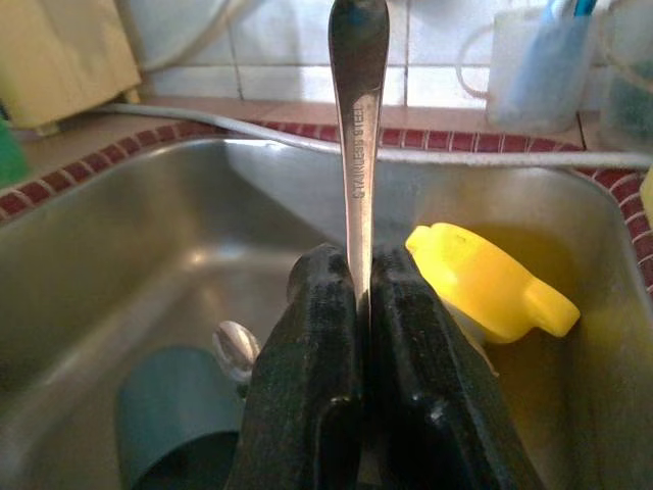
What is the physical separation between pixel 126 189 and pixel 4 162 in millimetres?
89

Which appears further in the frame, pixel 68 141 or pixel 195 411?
pixel 68 141

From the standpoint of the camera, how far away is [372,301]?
82 mm

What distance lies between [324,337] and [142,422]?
22.7cm

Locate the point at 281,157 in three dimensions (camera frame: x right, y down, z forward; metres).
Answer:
(-0.041, -0.075, 0.376)

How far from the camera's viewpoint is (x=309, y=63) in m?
0.412

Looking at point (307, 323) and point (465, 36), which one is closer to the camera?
point (307, 323)

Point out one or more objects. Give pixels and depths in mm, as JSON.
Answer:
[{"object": "stainless steel utensil handle", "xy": [357, 132], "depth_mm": 96}]

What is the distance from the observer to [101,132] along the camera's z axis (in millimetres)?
401

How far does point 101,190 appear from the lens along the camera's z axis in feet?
1.167

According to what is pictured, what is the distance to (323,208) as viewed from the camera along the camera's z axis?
0.391m

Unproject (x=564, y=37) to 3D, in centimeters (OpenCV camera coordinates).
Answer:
(15.6, -13.2, 26.8)

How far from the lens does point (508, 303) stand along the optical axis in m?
0.270

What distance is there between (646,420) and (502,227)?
17.4 centimetres

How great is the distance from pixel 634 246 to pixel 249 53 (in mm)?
381

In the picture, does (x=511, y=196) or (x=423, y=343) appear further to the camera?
(x=511, y=196)

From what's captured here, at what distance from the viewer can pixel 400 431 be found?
0.199ft

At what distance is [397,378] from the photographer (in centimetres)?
6.1
